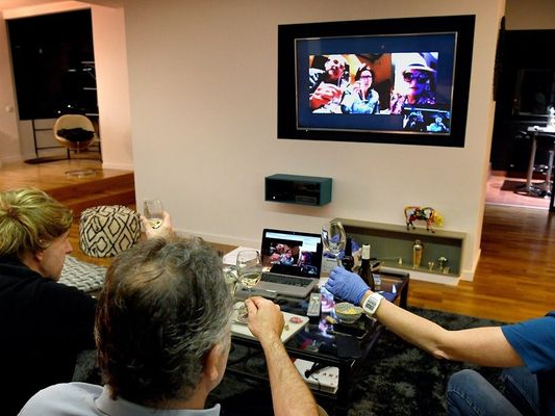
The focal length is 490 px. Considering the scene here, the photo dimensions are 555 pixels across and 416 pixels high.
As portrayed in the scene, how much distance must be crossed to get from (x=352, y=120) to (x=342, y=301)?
215 cm

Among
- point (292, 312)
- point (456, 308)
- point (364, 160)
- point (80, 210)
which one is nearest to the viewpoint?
point (292, 312)

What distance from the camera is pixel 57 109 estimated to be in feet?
29.3

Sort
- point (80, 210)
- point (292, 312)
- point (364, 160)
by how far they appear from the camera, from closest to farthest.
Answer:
point (292, 312) → point (364, 160) → point (80, 210)

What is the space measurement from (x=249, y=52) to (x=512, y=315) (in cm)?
289

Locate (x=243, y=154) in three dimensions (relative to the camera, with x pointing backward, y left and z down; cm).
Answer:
(-443, 31, -48)

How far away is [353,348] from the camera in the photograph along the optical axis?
6.11 feet

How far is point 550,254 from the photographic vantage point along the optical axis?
4.47 meters

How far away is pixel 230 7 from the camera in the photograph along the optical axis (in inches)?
165

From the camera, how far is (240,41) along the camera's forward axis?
422 centimetres

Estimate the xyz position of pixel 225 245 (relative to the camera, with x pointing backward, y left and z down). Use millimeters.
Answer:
(-4599, 486, 355)

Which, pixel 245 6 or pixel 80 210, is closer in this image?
pixel 245 6

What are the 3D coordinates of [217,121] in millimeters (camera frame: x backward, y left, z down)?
(-4474, 548, -790)

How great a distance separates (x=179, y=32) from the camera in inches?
175

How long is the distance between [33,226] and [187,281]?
80 centimetres

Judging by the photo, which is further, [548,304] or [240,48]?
[240,48]

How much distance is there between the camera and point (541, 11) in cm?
571

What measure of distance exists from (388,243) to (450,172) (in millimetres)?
737

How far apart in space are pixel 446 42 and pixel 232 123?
1893 millimetres

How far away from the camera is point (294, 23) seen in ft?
13.1

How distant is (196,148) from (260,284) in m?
2.53

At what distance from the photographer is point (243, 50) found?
167 inches
